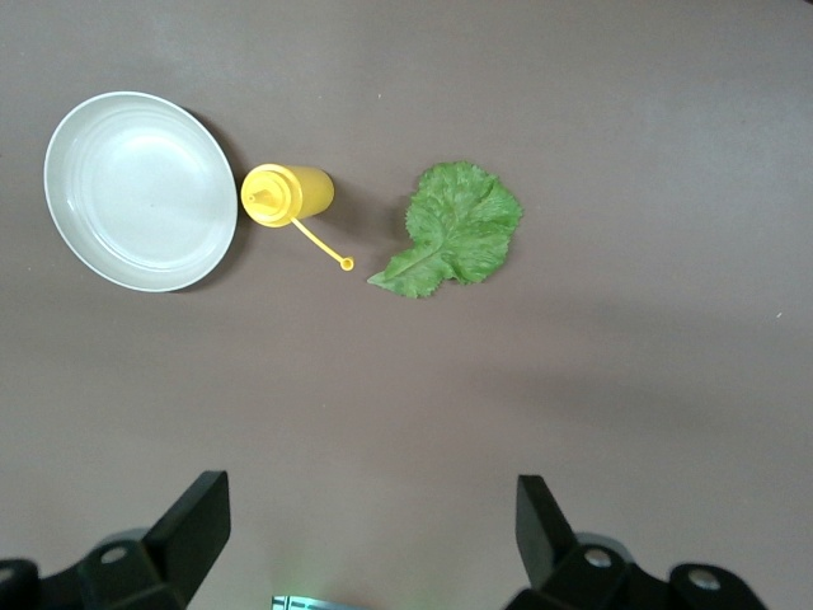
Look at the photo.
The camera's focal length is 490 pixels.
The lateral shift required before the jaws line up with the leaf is 70 millimeters to the right.
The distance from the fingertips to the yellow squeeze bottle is 261 millimeters.
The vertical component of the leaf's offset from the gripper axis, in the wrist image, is 112 millimeters up.
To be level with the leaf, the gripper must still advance 351 millimeters.
